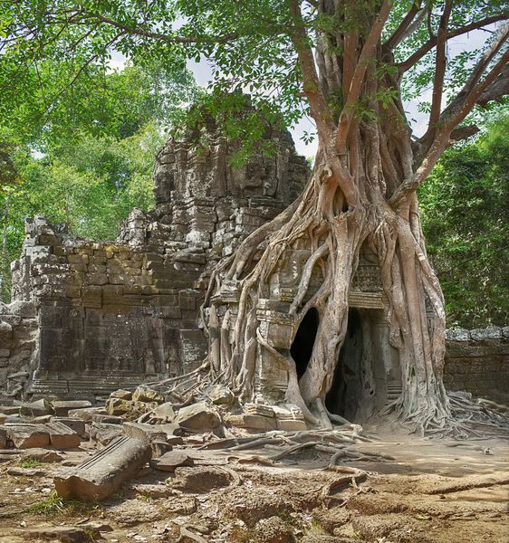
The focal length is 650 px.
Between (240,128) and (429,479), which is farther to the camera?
(240,128)

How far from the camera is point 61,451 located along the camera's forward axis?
6.27 metres

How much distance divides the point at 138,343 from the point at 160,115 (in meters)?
14.5

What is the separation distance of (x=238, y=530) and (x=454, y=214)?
36.2ft

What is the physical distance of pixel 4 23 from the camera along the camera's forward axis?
374 inches

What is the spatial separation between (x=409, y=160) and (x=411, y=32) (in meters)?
2.43

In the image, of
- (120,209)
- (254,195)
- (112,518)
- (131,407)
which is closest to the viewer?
(112,518)

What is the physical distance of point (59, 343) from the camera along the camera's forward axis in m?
9.87

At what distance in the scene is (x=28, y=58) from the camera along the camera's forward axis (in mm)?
9617

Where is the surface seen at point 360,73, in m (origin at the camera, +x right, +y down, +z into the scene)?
(1.42, -2.65, 8.67)

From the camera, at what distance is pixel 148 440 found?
19.3 feet

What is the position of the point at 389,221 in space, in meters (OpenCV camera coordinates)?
(1.98, -0.74, 9.48)

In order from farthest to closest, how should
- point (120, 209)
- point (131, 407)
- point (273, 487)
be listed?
point (120, 209)
point (131, 407)
point (273, 487)

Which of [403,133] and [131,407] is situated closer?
[131,407]

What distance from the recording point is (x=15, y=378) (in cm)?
970

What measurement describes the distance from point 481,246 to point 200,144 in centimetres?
617

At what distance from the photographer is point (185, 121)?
415 inches

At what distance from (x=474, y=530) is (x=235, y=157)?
730 centimetres

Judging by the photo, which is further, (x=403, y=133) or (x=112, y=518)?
(x=403, y=133)

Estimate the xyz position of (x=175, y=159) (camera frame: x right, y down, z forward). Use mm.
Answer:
(-1532, -2163, 12531)

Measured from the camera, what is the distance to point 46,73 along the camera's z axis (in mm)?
13539

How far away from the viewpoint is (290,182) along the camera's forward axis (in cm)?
1267

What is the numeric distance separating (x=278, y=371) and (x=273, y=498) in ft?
13.5
